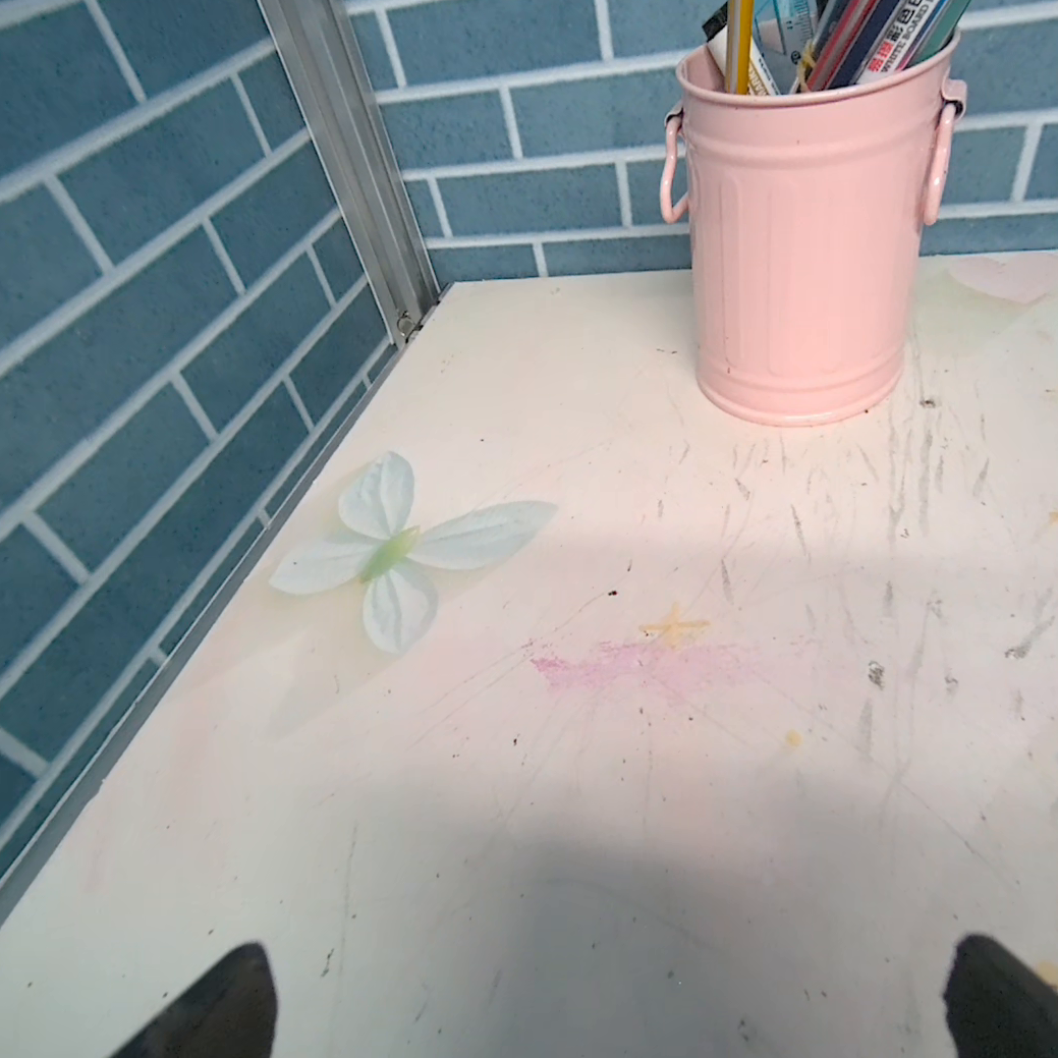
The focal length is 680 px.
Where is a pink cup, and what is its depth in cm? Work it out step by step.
Location: (819, 174)
Opposite edges: (811, 95), (824, 422)
Apparent size = √((824 − 811)² + (422 − 95)²) = 327 px
Real size ≈ 11.3 cm
Distance = focal length × real size / apparent size = 680 × 11.3 / 327 = 23.5 cm
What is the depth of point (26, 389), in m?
0.29
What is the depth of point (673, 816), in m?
0.19
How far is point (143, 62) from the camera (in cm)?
32.6
